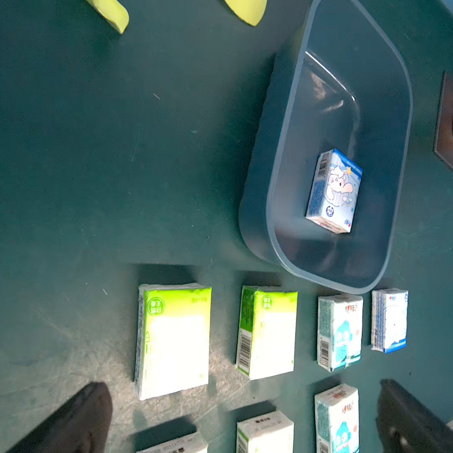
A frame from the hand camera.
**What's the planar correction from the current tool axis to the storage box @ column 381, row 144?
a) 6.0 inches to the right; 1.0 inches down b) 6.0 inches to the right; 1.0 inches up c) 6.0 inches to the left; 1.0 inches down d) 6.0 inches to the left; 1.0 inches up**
b)

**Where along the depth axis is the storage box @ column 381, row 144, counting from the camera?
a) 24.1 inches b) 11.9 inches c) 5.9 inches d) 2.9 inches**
b)

